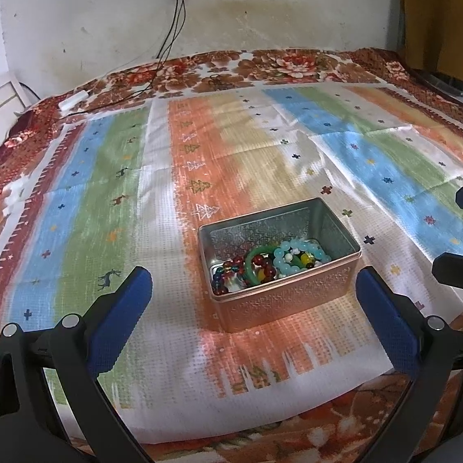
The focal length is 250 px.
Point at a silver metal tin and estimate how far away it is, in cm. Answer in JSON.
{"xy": [286, 301], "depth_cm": 21.4}
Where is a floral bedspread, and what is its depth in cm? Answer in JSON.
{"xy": [270, 66], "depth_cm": 97.2}
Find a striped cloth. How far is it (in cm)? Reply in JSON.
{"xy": [290, 134], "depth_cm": 54.1}
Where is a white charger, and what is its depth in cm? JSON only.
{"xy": [73, 100], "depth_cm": 81.8}
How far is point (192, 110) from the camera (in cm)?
67.9
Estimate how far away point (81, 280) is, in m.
0.259
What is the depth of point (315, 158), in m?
0.462
